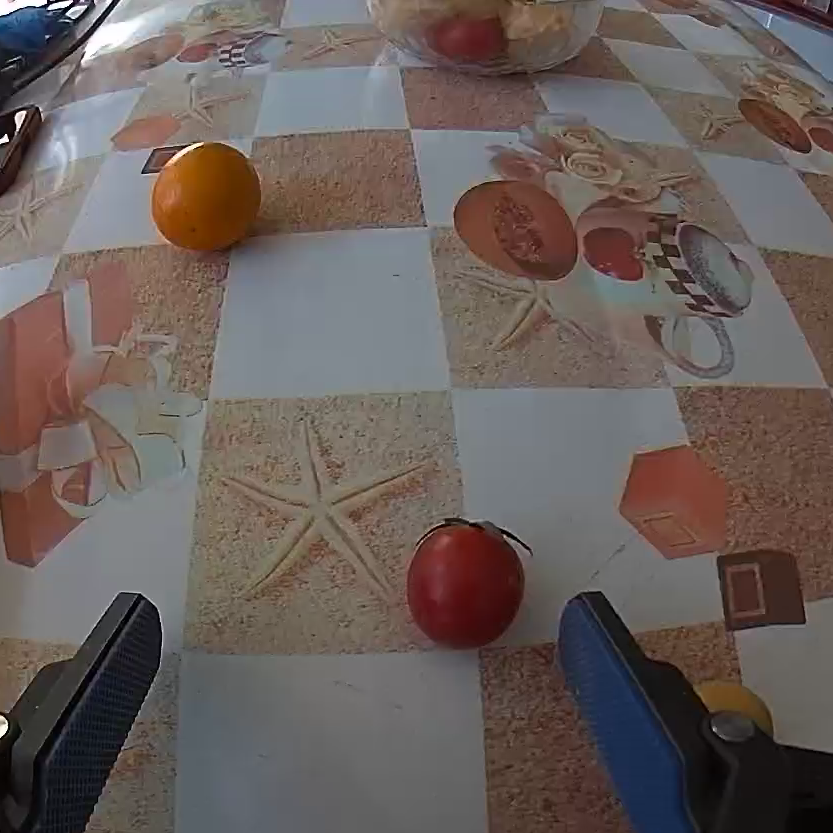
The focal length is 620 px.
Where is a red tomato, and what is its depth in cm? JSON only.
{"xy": [464, 572], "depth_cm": 11.0}
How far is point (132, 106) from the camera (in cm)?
24.7
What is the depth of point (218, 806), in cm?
10.6
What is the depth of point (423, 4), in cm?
21.3
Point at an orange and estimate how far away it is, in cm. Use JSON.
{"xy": [209, 189], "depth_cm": 16.5}
